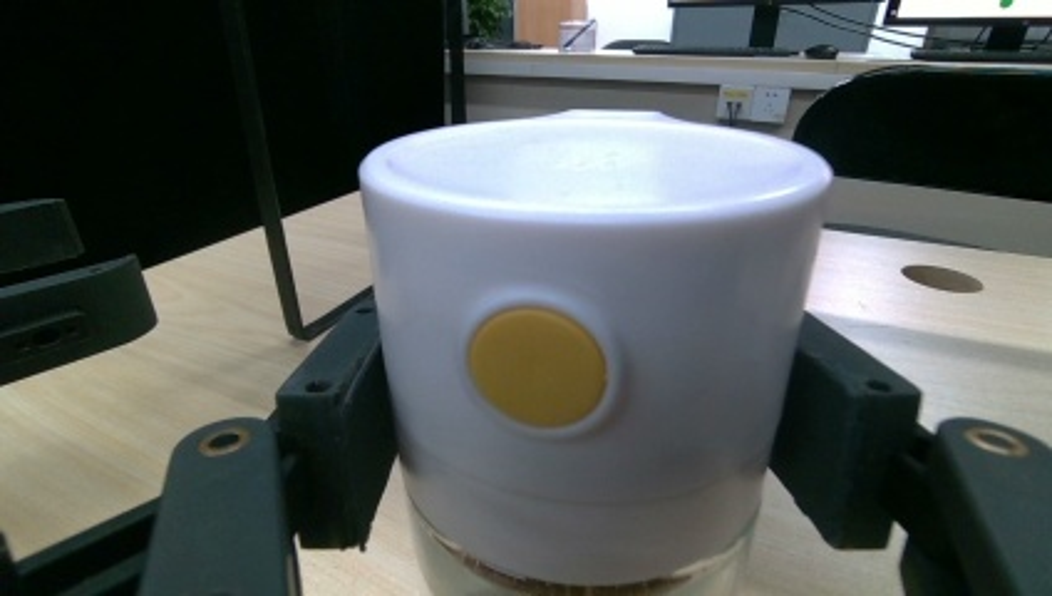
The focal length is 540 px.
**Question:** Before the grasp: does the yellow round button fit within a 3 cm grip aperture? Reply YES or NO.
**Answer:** YES

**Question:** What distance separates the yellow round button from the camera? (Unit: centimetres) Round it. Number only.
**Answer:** 6

